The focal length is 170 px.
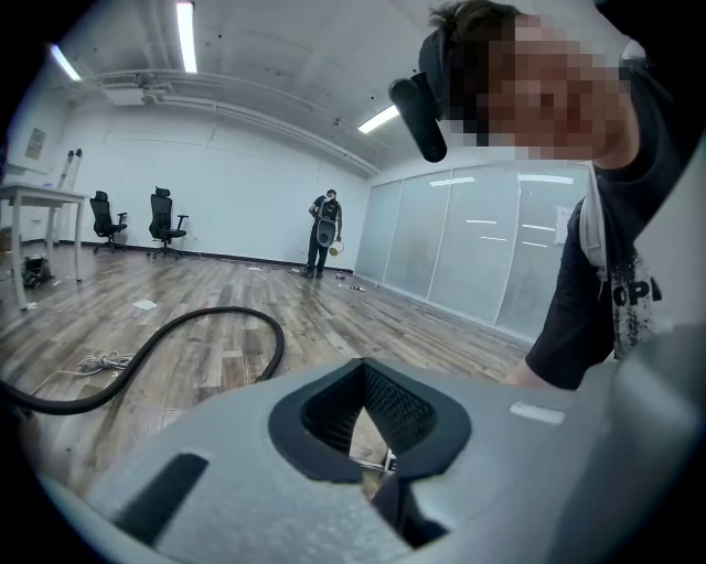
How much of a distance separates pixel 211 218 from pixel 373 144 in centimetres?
393.6

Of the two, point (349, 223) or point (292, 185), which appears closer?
point (292, 185)

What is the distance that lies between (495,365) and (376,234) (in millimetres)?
3355

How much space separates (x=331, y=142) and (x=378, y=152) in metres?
1.482

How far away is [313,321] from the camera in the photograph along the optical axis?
1182 millimetres

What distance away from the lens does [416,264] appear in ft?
9.497

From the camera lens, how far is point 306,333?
986 mm

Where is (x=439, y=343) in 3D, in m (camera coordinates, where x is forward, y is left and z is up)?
(1.187, -0.631, -0.495)

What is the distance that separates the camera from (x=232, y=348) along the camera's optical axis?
2.137 ft

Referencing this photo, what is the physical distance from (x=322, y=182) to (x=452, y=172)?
2.679m

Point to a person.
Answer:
[331, 207]

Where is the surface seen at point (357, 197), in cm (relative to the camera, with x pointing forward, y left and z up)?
(401.6, 1.5, 210.1)

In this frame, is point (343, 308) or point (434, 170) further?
point (434, 170)

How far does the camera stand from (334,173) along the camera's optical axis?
3.540m

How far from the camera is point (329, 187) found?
3.558 m

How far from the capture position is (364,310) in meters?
1.661

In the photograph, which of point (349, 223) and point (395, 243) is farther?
point (349, 223)

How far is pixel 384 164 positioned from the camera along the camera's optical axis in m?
3.644
